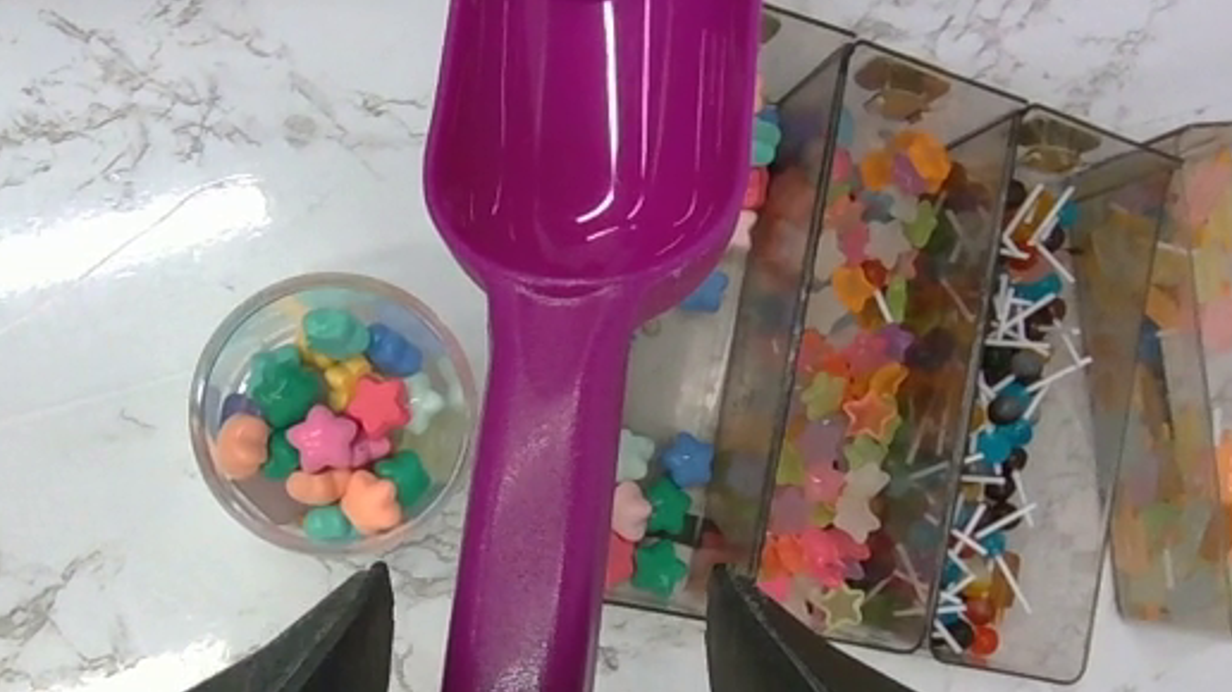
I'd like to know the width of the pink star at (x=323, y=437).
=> 0.023 metres.
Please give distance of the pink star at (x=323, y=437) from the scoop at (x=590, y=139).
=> 0.178 metres.
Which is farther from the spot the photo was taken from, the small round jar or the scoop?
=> The small round jar.
